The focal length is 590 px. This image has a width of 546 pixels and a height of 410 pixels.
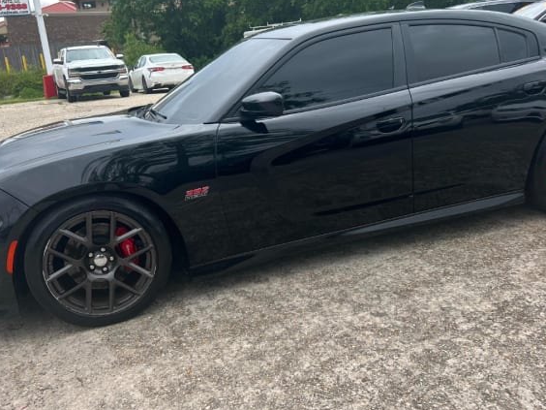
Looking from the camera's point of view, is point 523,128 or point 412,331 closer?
point 412,331

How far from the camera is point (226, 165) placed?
3.29m

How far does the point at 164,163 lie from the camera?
3.20 m

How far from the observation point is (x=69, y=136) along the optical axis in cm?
350

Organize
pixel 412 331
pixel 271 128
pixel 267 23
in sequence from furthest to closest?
pixel 267 23
pixel 271 128
pixel 412 331

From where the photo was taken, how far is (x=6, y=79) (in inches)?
913

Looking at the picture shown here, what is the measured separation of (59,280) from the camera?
3.13 m

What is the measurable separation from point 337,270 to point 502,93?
1575 mm

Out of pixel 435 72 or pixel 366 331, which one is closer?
pixel 366 331

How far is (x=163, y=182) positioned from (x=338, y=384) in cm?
142

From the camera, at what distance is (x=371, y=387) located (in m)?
2.47

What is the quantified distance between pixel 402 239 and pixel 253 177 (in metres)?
1.29

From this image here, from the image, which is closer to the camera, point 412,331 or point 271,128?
point 412,331

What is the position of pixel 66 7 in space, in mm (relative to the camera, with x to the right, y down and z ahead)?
(-22886, -21870, 65292)

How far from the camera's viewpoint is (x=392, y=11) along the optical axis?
157 inches

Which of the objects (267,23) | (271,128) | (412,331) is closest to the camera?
(412,331)

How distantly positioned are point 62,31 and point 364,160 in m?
61.1

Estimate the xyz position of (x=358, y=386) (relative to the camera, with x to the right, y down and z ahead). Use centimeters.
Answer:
(36, 76, 248)

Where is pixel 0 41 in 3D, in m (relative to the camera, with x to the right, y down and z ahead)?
(-33.00, -19.82, 71.47)

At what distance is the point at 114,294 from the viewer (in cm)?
324

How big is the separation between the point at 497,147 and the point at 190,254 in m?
2.09

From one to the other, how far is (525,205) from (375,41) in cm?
178

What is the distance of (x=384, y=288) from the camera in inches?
132
